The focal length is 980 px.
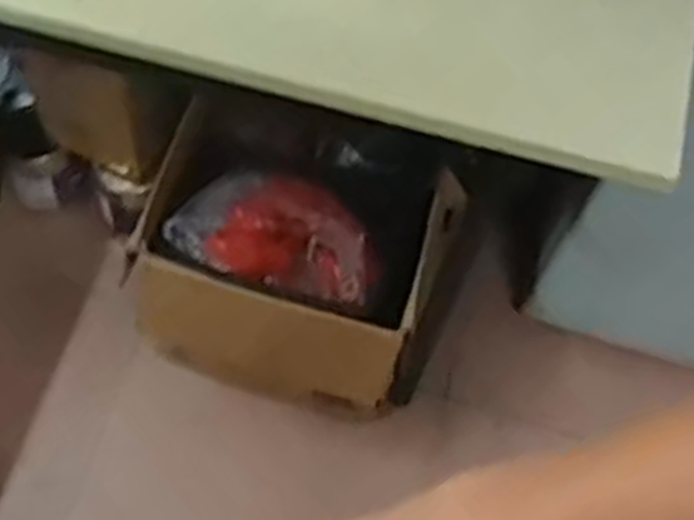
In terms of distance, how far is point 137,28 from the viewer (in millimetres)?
957

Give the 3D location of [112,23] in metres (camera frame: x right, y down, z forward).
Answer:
(-0.234, -0.236, 0.952)

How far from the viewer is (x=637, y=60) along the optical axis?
0.962 m

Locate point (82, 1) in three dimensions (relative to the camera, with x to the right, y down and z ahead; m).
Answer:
(-0.263, -0.256, 0.944)

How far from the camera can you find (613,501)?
444 mm

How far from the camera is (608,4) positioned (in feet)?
3.105

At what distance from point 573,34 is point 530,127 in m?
0.096

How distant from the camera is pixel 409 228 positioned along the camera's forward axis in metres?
1.389

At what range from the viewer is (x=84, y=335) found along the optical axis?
159.9cm

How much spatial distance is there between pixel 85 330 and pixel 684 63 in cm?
103.4

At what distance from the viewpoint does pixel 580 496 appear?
17.70 inches

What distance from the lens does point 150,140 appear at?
4.612ft

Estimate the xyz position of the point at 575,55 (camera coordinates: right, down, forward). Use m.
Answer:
(0.217, -0.197, 0.961)

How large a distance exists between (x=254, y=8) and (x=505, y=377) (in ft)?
3.618

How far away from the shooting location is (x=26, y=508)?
1.430 metres
